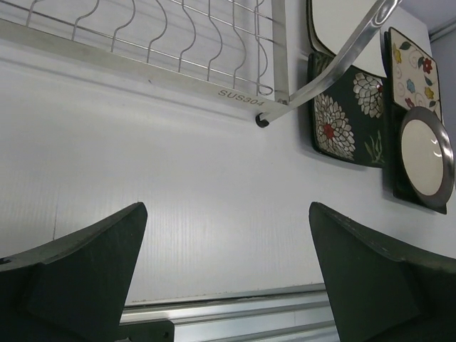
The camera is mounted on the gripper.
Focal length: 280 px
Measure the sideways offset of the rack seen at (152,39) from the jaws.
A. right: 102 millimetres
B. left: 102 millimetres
B. left: 102 millimetres

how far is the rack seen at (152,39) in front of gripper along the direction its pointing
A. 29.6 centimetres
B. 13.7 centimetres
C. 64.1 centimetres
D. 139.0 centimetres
A. 29.6 centimetres

